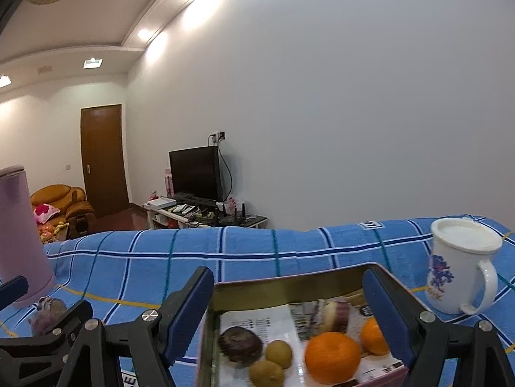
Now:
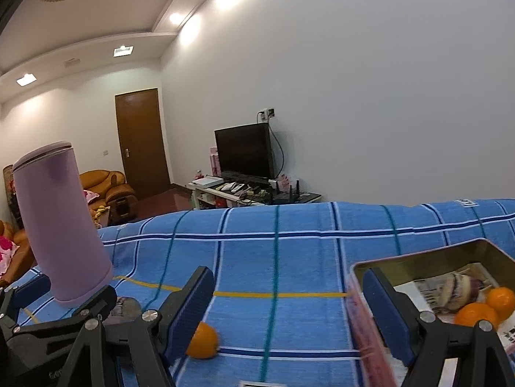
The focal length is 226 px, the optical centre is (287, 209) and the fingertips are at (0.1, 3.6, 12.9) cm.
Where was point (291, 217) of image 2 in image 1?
[184, 240]
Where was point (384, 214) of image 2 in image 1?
[269, 238]
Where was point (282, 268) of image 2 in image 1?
[171, 284]
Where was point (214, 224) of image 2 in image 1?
[127, 244]
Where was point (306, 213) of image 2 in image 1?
[197, 237]
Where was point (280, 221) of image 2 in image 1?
[175, 243]
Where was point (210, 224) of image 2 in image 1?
[124, 243]
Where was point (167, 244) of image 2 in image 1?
[92, 259]
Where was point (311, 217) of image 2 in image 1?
[201, 241]
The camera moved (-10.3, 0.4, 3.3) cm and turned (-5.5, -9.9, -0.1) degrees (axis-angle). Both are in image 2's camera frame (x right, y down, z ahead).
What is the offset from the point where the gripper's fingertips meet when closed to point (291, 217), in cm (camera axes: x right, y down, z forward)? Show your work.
Match in image 1: (184, 240)
Lens distortion: too large to triangulate
Estimated depth ≈ 30.5 cm
Right of the camera = (x - centre x) × depth / focal length = (291 - 287) × 30.5 / 226 = 0.5 cm
Down from the camera = (y - centre y) × depth / focal length = (217 - 209) × 30.5 / 226 = 1.1 cm
From the fingertips = (right, down, depth) - fingertips = (0.5, 1.1, 30.5) - (0.1, 3.6, 12.9) = (0.4, -2.5, 17.6) cm
Is that point where the fingertips would close? no
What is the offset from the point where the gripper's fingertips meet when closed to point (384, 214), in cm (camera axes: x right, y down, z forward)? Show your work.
Match in image 1: (269, 238)
Lens distortion: too large to triangulate
Estimated depth ≈ 29.1 cm
Right of the camera ≈ 13.3 cm
Down from the camera ≈ 0.7 cm
From the fingertips = (right, down, depth) - fingertips = (13.3, 0.7, 29.1) - (0.1, 3.6, 12.9) = (13.2, -2.9, 16.2) cm
Is that point where the fingertips would close? no
